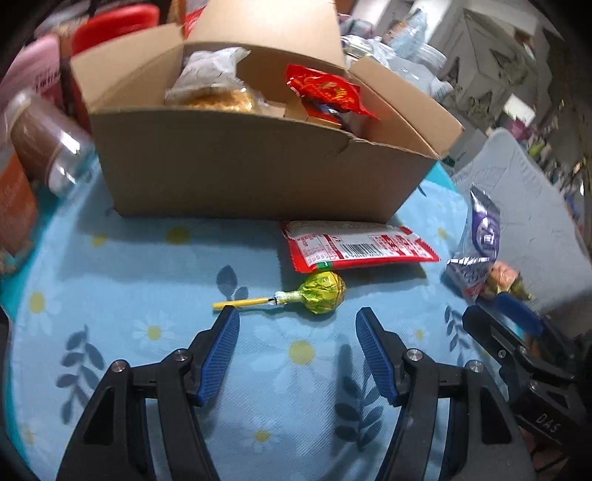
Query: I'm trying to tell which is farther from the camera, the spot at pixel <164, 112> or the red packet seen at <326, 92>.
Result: the red packet seen at <326, 92>
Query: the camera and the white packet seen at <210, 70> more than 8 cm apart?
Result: yes
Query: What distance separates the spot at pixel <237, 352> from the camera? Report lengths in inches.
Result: 4.4 in
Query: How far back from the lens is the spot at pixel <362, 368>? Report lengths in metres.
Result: 0.125 m
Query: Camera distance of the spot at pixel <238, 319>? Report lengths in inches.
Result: 4.6 in
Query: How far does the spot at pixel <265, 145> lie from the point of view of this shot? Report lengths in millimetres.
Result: 104 mm
